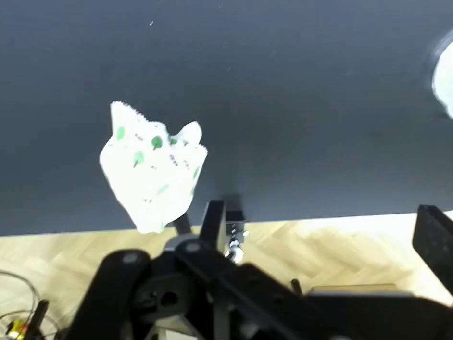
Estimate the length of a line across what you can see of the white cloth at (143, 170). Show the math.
Actual span ≈ 11.0 cm
Edges: (99, 159), (196, 184)
Apparent span = √((196 − 99)² + (184 − 159)²) = 100 px
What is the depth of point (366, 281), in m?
1.990
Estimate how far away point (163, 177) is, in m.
0.354
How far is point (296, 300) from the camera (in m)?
0.085
